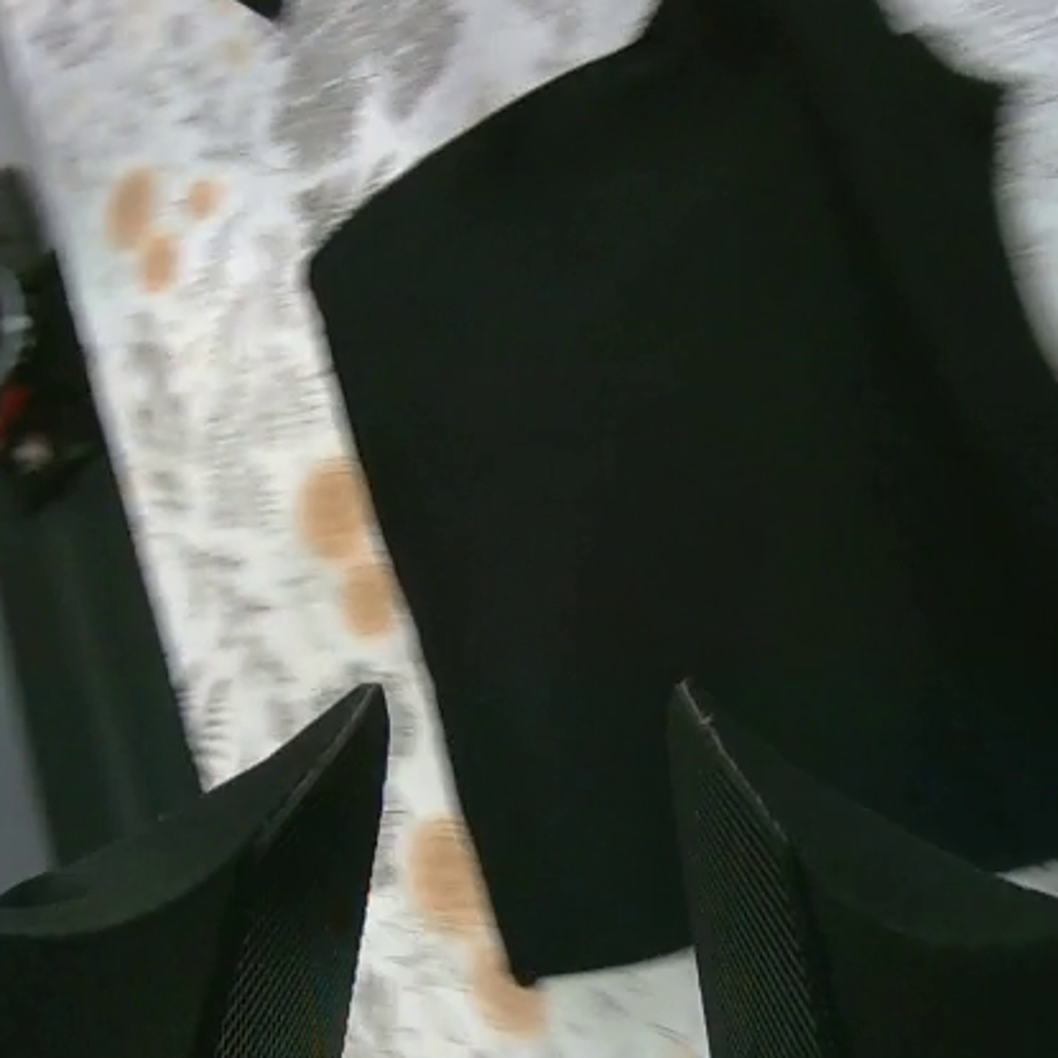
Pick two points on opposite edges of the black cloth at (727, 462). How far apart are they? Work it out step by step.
Real span ≈ 22.1 cm
Edges: (392, 561), (1048, 368)
Apparent span = √((1048 − 392)² + (561 − 368)²) = 684 px
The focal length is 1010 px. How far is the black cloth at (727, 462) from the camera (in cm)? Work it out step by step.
Distance from the camera = focal length × real span / apparent span = 1010 × 22.1 / 684 = 32.6 cm
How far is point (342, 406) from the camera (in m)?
0.391
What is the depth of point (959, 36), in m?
0.270
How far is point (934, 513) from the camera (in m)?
0.261
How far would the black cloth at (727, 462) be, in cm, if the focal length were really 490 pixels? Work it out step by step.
Distance from the camera = focal length × real span / apparent span = 490 × 22.1 / 684 = 15.8 cm
